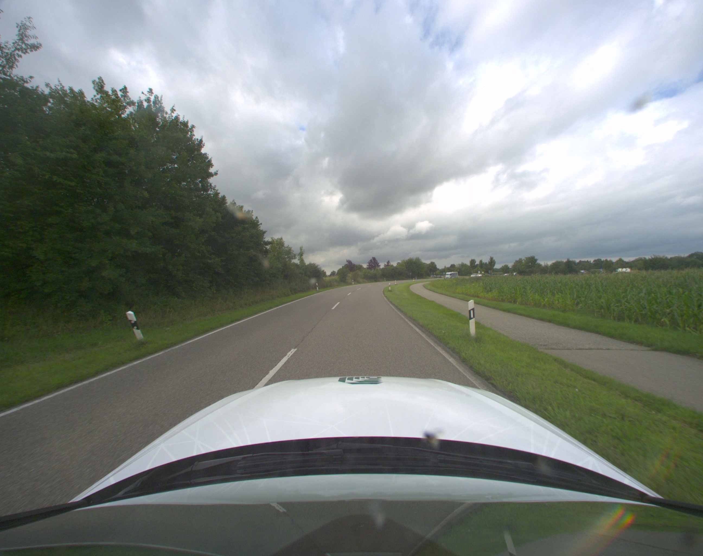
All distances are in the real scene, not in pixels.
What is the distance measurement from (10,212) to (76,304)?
3302 mm

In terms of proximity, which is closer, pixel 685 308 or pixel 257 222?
pixel 685 308

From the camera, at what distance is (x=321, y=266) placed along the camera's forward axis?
131 feet

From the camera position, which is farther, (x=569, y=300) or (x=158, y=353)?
(x=569, y=300)

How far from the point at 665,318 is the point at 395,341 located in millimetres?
8495

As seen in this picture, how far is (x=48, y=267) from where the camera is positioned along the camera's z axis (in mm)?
10274

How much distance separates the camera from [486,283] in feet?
81.3

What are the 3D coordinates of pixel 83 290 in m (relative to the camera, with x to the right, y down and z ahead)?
(-10.05, 0.51, 9.69)

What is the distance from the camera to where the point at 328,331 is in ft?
26.1

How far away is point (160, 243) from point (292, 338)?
1068 centimetres

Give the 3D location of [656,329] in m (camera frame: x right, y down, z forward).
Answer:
(8.32, 1.46, 7.30)

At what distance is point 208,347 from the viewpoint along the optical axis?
6.37 m

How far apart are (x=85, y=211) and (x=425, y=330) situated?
12429 mm

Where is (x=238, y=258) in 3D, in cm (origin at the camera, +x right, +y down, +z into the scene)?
(-798, -118, 1777)

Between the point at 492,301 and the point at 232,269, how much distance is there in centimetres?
1741

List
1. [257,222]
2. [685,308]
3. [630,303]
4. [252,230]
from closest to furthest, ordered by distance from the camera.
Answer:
[685,308], [630,303], [252,230], [257,222]

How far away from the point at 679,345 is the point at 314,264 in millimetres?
37763

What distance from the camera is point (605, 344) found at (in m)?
6.95

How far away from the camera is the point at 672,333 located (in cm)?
680

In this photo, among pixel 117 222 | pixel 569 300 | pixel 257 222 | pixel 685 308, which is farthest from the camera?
pixel 257 222

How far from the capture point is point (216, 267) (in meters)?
16.8

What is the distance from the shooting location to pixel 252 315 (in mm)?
11945

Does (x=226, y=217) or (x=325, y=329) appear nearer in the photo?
(x=325, y=329)
